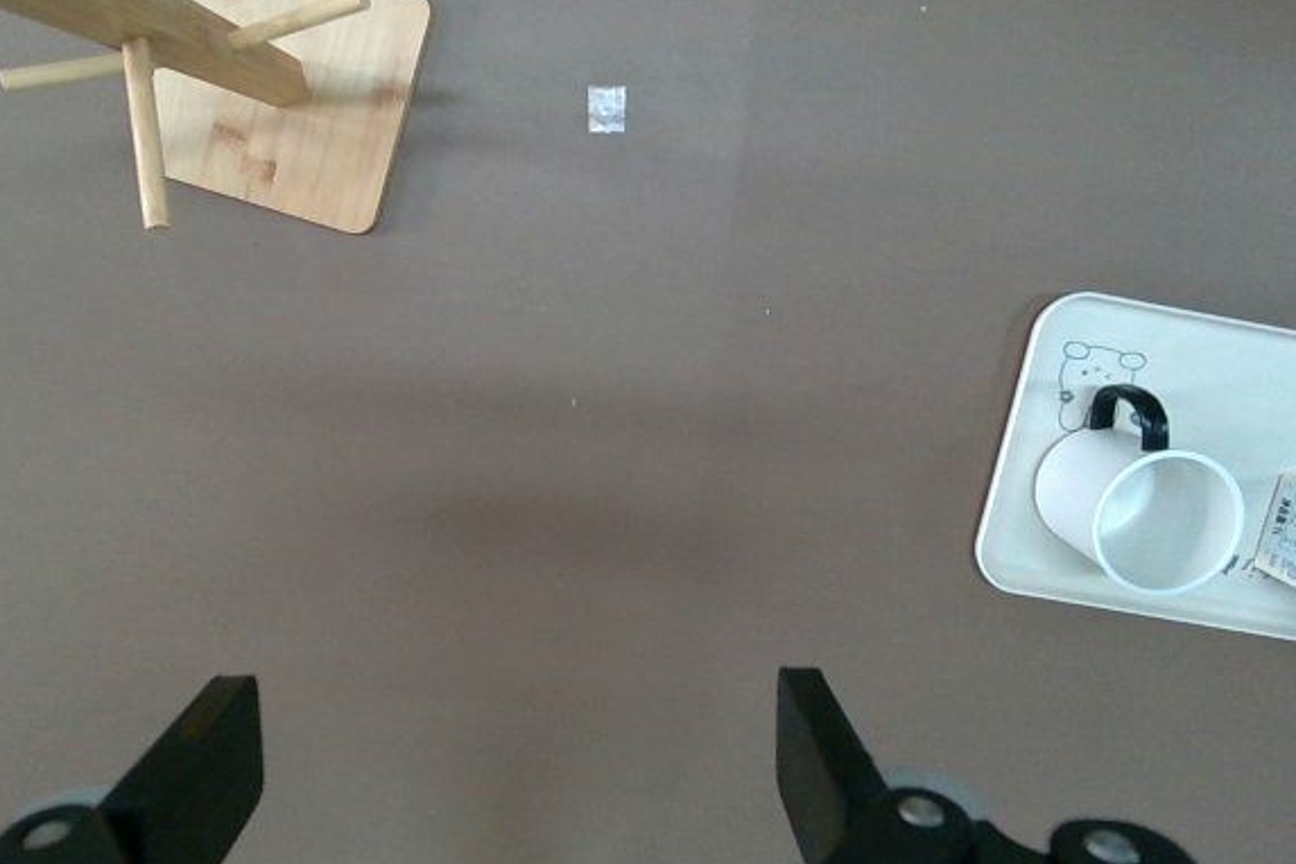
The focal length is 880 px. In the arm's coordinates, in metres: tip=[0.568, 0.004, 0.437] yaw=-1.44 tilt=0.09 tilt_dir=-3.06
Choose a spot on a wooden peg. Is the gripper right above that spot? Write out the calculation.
Wooden peg: pixel (136, 50)
Going straight down, the gripper lands at: (567, 336)
Error right in the image ≈ -0.168 m
Error up in the image ≈ 0.154 m
Image right, in the arm's axes = (cos(yaw), sin(yaw)) = (cos(-1.44), sin(-1.44)) = (0.130, -0.991)
Image up, in the arm's axes = (-sin(yaw), cos(yaw)) = (0.991, 0.130)
Move = error right · image right + error up · image up = -0.168 · (0.130, -0.991) + 0.154 · (0.991, 0.130) = (0.131, 0.187) m
Target = tip + move = (0.568, 0.004) + (0.131, 0.187) = (0.699, 0.191) m
Distance to move = √(0.131² + 0.187²) = 0.228 m
Lined up (within 0.02 m)? 0.228 ≥ 0.02, so no
